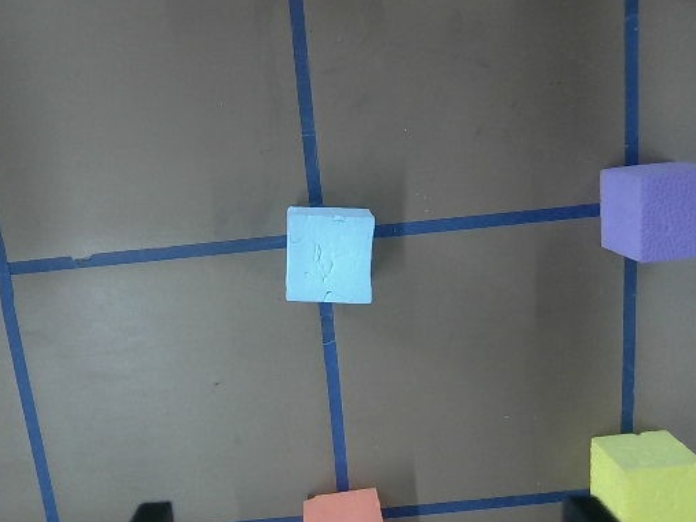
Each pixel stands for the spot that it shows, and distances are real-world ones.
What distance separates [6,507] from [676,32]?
2.095 ft

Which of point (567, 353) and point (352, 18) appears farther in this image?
point (567, 353)

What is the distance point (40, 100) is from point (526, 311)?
39.7 cm

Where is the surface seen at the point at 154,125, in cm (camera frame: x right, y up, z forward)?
(-14.1, 9.9, 46.4)

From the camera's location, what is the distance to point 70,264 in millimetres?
479

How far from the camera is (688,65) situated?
0.477 m

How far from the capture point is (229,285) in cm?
48.9

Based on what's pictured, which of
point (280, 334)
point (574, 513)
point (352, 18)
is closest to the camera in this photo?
point (574, 513)

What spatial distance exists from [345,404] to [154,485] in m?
0.173

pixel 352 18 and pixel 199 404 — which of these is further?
pixel 199 404

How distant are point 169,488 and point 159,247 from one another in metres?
0.202

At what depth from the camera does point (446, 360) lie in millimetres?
510

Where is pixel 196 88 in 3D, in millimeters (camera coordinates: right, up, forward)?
(-109, 124, 461)

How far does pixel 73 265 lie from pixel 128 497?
199 mm

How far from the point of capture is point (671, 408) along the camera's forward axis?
528 mm

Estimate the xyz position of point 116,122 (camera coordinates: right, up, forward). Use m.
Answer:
(-0.169, 0.101, 0.462)

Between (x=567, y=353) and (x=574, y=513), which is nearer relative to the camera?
(x=574, y=513)

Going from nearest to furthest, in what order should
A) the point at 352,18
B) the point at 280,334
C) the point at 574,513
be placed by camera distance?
the point at 574,513 < the point at 352,18 < the point at 280,334

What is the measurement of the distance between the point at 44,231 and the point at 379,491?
1.108 ft

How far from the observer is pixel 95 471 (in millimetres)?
511

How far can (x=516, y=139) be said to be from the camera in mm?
481

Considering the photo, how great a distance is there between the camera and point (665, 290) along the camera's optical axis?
50.9 centimetres

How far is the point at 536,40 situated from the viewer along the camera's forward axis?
1.536 ft
